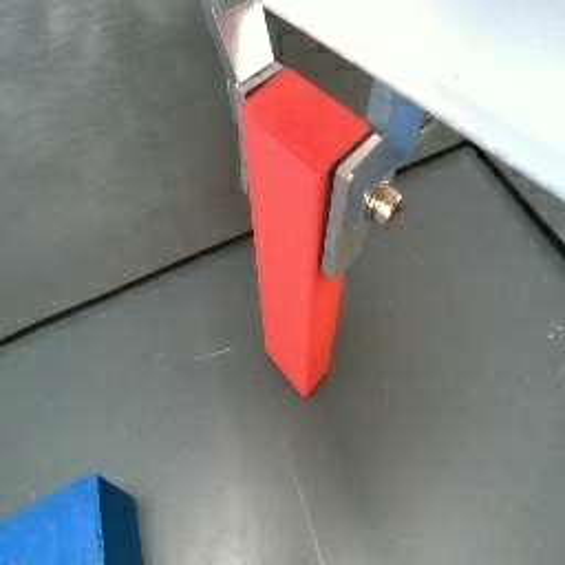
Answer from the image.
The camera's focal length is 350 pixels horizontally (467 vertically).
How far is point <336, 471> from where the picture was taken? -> 21.3 cm
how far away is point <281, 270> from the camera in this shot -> 17.4 cm
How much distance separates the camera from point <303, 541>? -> 19.8 cm
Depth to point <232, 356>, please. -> 25.1 cm
